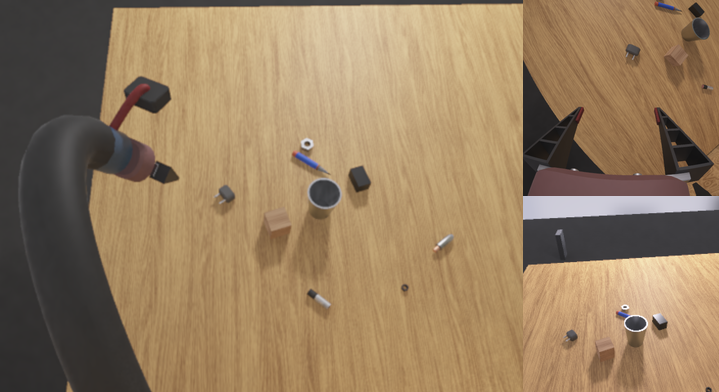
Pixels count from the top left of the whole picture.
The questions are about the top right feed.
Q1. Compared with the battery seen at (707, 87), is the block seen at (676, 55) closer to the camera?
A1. yep

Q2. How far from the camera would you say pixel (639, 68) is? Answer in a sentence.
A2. In camera coordinates, pixel (639, 68) has a depth of 37.4 centimetres.

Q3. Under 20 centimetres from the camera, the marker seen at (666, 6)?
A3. nope

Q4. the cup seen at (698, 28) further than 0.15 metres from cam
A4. yep

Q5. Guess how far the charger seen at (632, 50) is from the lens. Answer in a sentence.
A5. The z-distance from the camera to the charger seen at (632, 50) is 34.0 centimetres.

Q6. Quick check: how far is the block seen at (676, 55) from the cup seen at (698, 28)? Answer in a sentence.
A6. As the crow flies, the block seen at (676, 55) to the cup seen at (698, 28) is 13.8 centimetres.

